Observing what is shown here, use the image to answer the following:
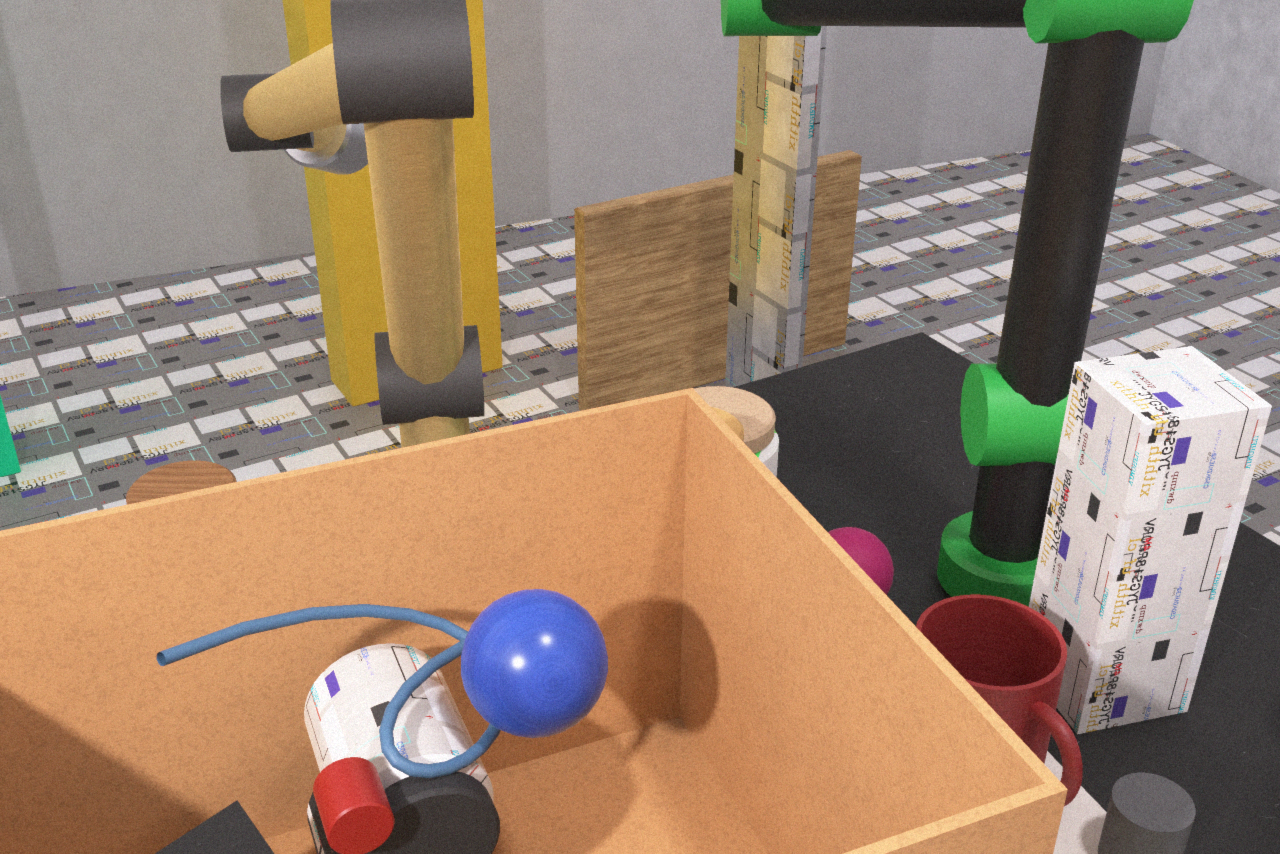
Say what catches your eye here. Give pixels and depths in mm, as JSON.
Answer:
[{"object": "cylinder", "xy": [353, 806], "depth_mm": 535}]

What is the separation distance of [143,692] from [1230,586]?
687mm

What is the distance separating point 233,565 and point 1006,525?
48.2 cm

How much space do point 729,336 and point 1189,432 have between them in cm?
173.9

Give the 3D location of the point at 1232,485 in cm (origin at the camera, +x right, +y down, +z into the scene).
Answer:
(31.5, 3.1, 72.6)

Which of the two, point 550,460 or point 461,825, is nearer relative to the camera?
point 461,825

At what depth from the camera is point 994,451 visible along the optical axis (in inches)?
32.67

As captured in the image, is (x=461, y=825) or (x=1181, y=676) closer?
(x=461, y=825)

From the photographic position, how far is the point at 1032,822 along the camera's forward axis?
46.1 centimetres

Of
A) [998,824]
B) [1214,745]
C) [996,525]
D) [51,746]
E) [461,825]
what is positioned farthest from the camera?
[996,525]

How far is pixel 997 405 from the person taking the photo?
0.820 metres

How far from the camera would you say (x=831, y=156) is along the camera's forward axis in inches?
107.76

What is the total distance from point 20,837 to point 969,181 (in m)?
3.507

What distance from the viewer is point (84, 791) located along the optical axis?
26.04 inches

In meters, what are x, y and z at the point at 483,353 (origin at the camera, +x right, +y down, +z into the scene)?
(-0.324, -0.152, 2.828)

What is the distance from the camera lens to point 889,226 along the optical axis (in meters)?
3.544

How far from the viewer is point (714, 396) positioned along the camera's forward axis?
91.6 centimetres

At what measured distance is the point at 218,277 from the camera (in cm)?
326.0
